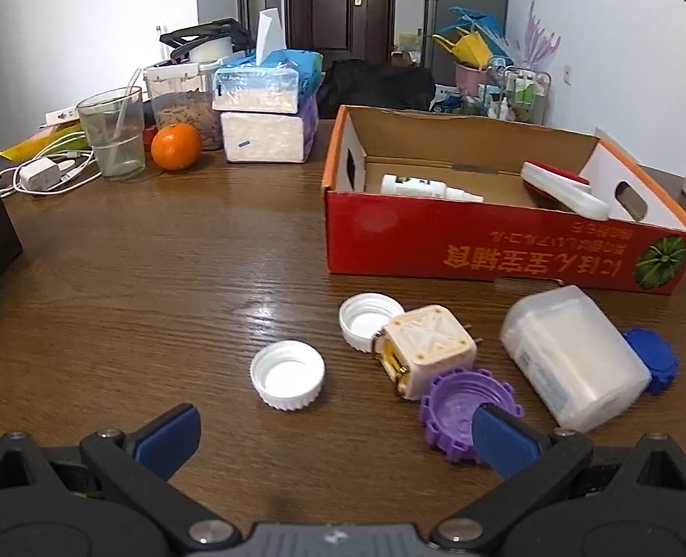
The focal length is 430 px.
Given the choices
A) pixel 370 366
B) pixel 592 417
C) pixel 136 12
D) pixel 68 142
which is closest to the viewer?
pixel 592 417

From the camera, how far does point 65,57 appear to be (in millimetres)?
2308

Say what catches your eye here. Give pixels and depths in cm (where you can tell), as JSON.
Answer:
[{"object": "beige plug cube", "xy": [422, 356], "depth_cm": 22.0}, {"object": "purple lid", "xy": [460, 412], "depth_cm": 21.8}, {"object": "round orange fruit", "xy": [175, 145], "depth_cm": 46.3}, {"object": "red cardboard box", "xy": [488, 257], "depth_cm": 30.5}, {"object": "clear drinking glass", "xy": [113, 132]}]

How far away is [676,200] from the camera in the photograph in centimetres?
50.5

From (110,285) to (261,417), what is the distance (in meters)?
0.19

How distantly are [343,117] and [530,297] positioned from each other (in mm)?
274

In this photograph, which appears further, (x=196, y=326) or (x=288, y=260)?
(x=288, y=260)

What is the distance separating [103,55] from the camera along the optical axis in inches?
91.54

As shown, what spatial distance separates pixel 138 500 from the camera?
6.4 cm

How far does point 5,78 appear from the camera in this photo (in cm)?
236.7

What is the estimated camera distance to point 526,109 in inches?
72.65

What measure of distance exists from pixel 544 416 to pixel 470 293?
11.4cm

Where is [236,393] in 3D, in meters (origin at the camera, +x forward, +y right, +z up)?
(0.238, -0.062, -0.067)

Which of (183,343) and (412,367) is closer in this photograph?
(412,367)

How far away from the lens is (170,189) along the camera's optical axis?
1.465ft

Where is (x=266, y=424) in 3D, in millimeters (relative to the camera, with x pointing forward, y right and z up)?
(222, -42, -79)

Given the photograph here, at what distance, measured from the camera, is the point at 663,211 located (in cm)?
32.7

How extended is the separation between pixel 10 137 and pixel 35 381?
383.9 cm
